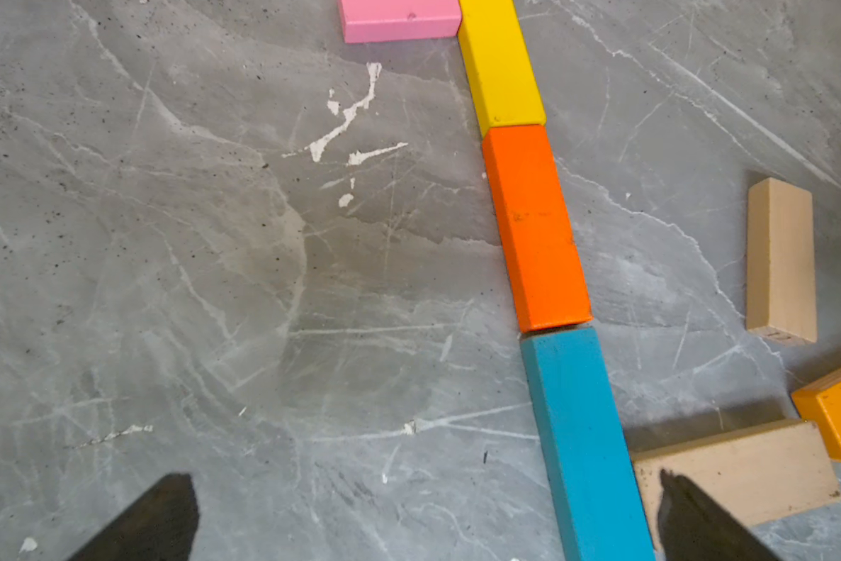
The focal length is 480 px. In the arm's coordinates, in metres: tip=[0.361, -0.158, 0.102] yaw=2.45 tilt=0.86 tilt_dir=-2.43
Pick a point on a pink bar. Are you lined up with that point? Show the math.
Pink bar: pixel (392, 8)
Where the gripper would land if lowered vertically: (372, 469)
Gap right in the picture ~ 0.004 m
Gap up in the picture ~ 0.196 m
Picture right, in the arm's axes = (cos(yaw), sin(yaw)) = (cos(2.45), sin(2.45)) = (-0.770, 0.638)
Picture up, in the arm's axes = (-sin(yaw), cos(yaw)) = (-0.638, -0.770)
Move = gap right * picture right + gap up * picture up = 0.004 * (-0.770, 0.638) + 0.196 * (-0.638, -0.770) = (-0.128, -0.148) m
New position = tip + move = (0.361, -0.158) + (-0.128, -0.148) = (0.233, -0.306) m
Length of the move = sqrt((-0.128)**2 + (-0.148)**2) = 0.196 m
Lined up (within 0.02 m)? 0.196 >= 0.02, so no
